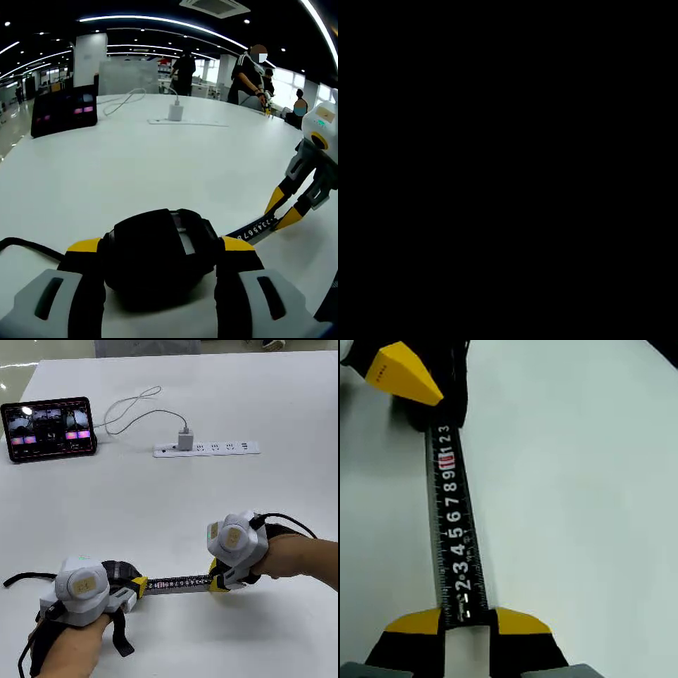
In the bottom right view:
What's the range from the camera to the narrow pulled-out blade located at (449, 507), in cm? Close to 12.8cm.
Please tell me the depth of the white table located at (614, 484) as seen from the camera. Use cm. I'd estimate 17.7cm.
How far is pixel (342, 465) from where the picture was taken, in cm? About 15.7cm.
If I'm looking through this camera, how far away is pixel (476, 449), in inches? Around 6.9in.
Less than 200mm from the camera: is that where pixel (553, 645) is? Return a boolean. true
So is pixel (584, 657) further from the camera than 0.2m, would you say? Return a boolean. false
